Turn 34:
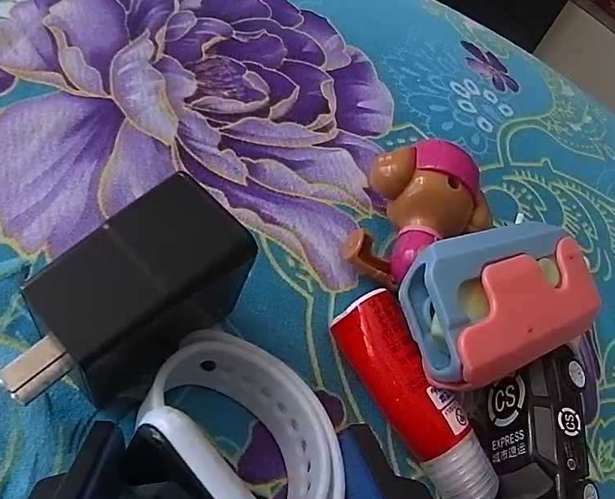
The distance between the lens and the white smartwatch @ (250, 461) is thirteen centimetres.
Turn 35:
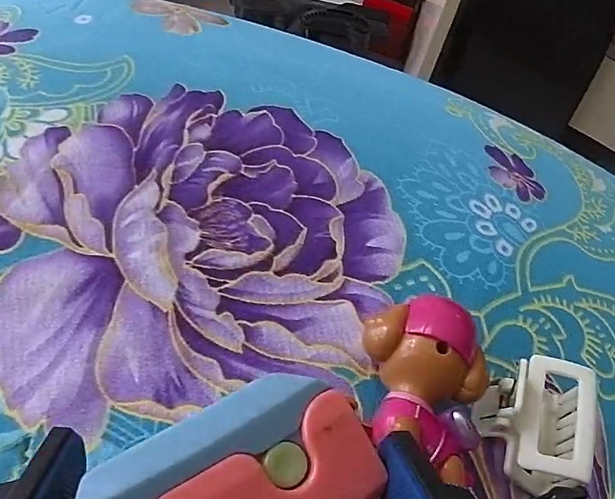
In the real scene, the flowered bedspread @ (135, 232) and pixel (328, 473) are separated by fourteen centimetres, point to point.
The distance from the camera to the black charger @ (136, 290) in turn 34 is ten centimetres.
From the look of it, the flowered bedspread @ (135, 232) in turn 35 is twenty centimetres from the camera.
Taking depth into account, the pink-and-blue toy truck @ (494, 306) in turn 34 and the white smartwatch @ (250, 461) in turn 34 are eight centimetres apart.
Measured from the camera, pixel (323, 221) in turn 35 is twenty-four centimetres away.
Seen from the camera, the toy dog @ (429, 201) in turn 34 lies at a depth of seventeen centimetres.
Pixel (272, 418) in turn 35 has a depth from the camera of ten centimetres.
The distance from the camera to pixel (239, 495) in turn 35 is nine centimetres.
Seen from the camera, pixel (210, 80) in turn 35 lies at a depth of twenty-nine centimetres.
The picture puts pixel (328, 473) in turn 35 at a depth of ten centimetres.
